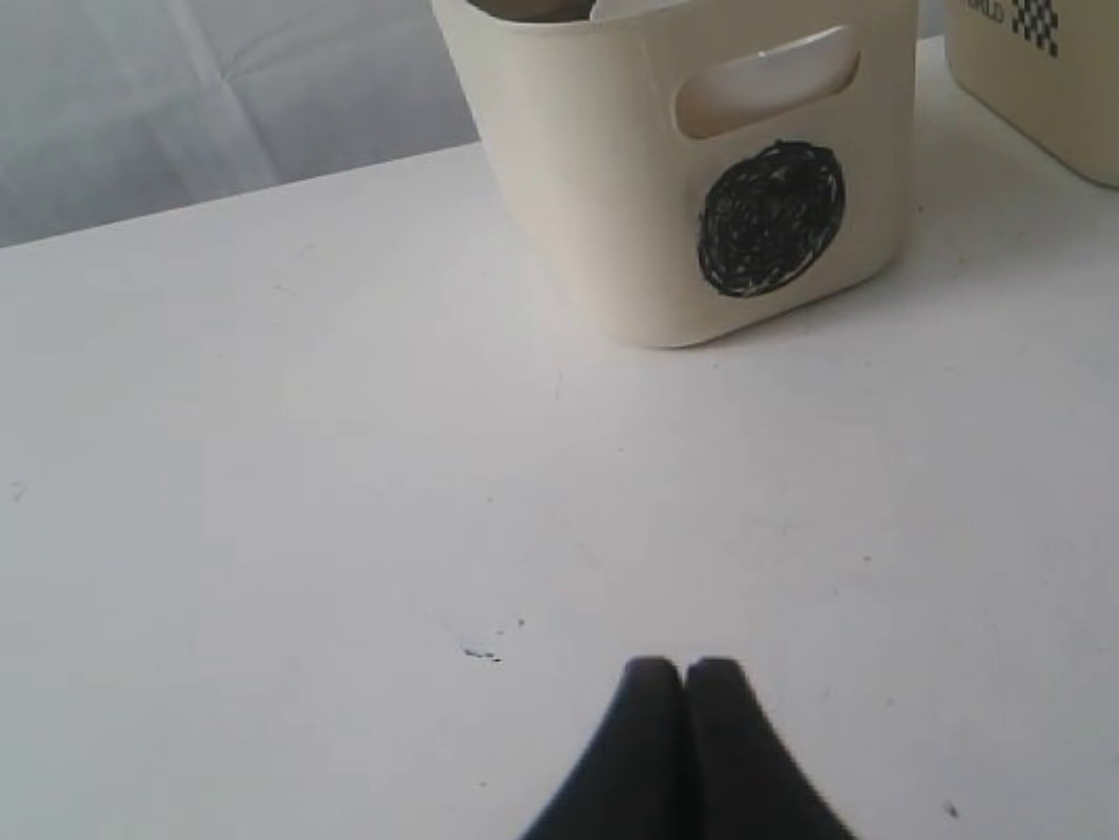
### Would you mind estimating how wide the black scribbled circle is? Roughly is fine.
7 cm

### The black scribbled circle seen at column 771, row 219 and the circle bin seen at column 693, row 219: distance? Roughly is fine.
3 cm

